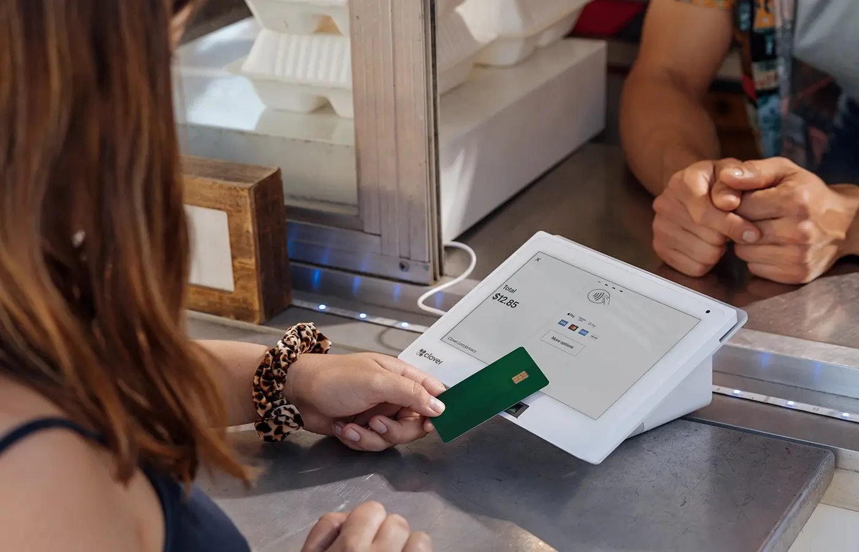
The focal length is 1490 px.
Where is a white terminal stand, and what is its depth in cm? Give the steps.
Pixel: (585, 343)
Edge pixels: (433, 324), (711, 360)
Apparent span = √((711 - 433)² + (360 - 324)²) = 280 px
True span ≈ 20.1 cm
Depth = focal length × true span / apparent span = 1490 × 20.1 / 280 = 107.0 cm
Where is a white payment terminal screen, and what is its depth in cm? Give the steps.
Pixel: (573, 330)
Edge pixels: (465, 318), (676, 343)
Apparent span = √((676 - 465)² + (343 - 318)²) = 212 px
True span ≈ 15.4 cm
Depth = focal length × true span / apparent span = 1490 × 15.4 / 212 = 108.2 cm
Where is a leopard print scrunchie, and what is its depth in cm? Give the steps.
Pixel: (275, 378)
Edge pixels: (263, 440), (302, 324)
Apparent span = √((302 - 263)² + (440 - 324)²) = 122 px
True span ≈ 8.7 cm
Depth = focal length × true span / apparent span = 1490 × 8.7 / 122 = 106.3 cm
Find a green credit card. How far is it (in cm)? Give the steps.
Pixel: (488, 393)
Edge pixels: (435, 427), (535, 363)
Apparent span = √((535 - 435)² + (427 - 363)²) = 119 px
True span ≈ 8.3 cm
Depth = focal length × true span / apparent span = 1490 × 8.3 / 119 = 103.9 cm
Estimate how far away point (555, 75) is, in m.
1.405
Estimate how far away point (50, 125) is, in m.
0.733
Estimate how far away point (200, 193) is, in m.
1.211
